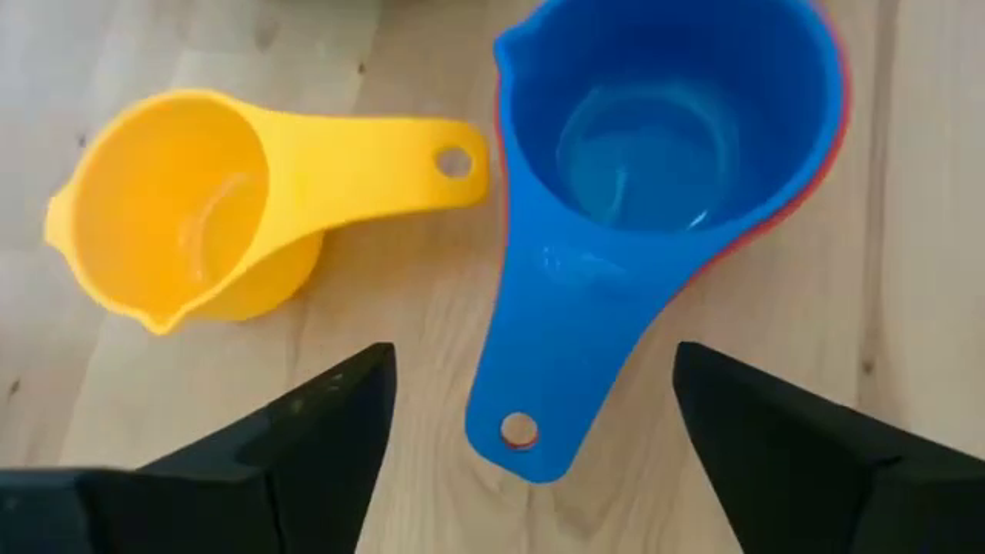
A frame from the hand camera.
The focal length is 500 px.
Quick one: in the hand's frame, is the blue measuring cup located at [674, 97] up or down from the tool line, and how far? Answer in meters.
Up by 0.057 m.
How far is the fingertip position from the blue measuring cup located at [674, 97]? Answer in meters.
Roughly 0.113 m.
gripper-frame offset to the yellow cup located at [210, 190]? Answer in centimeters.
Left by 12.2 cm / up by 2.3 cm / forward by 9.6 cm.
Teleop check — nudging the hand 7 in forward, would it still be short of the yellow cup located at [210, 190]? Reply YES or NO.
NO.
